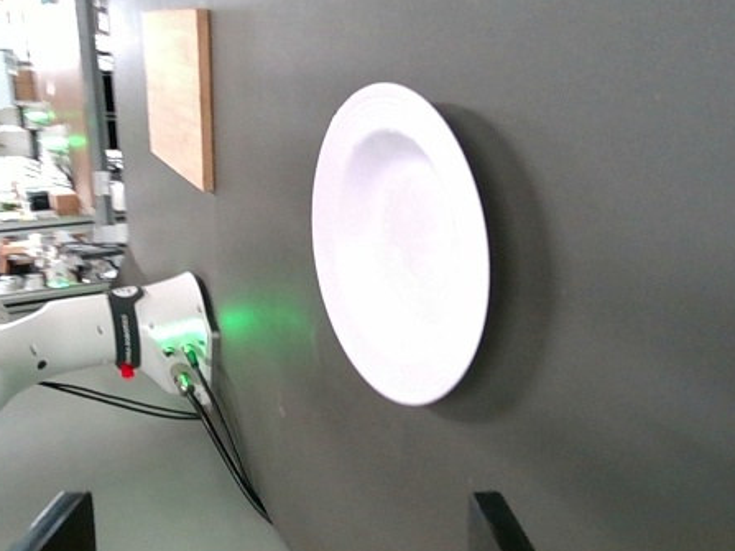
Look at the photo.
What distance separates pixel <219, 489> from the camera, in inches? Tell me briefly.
The camera is separated from pixel <219, 489> by 34.9in.
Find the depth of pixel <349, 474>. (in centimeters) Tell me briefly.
The distance from the camera to pixel <349, 474> is 61.4cm.
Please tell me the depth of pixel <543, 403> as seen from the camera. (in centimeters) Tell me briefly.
The camera sees pixel <543, 403> at a depth of 37.6cm.
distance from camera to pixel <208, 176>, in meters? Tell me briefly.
The range from the camera to pixel <208, 176> is 0.868m.
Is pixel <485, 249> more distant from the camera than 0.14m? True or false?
true
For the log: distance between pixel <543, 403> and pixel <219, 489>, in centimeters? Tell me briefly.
Straight-line distance, pixel <543, 403> to pixel <219, 489>: 64.1cm.
